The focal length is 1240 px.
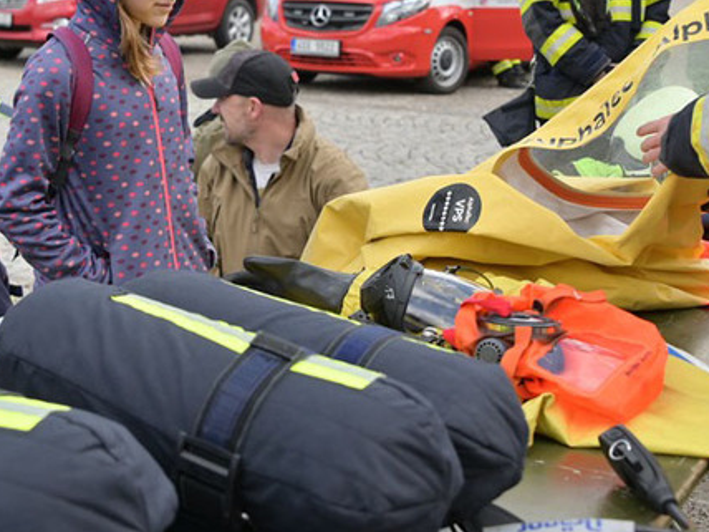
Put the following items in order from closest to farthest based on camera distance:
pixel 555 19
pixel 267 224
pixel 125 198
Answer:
pixel 125 198 < pixel 267 224 < pixel 555 19

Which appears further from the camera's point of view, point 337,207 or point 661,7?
point 661,7

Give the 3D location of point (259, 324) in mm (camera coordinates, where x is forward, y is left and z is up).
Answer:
(1960, 151, -91)

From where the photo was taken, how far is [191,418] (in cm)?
165

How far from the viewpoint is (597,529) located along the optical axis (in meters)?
1.80

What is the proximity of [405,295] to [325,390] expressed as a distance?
48.3 inches

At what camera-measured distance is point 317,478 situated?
5.12ft

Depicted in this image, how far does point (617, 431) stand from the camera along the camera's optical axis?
7.11 ft

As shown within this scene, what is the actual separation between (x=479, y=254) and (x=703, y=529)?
1.44 meters

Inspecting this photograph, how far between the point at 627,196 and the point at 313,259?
860 mm

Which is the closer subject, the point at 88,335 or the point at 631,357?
the point at 88,335

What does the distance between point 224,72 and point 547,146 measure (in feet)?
4.08

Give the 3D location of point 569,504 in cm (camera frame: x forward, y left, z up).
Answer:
(213, -36, -40)

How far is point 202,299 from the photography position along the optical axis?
6.62ft

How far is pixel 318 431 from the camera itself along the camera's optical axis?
1.58 meters

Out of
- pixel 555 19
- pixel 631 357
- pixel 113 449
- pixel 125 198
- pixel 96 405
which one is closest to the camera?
pixel 113 449

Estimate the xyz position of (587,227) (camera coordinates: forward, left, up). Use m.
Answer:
(3.33, -0.62, 0.10)

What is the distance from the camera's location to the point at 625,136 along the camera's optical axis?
131 inches

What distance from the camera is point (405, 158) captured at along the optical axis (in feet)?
30.3

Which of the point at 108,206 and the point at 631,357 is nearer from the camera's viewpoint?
the point at 631,357

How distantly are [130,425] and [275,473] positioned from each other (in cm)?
23

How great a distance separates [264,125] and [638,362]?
1.94 metres

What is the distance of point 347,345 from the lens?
6.22 ft
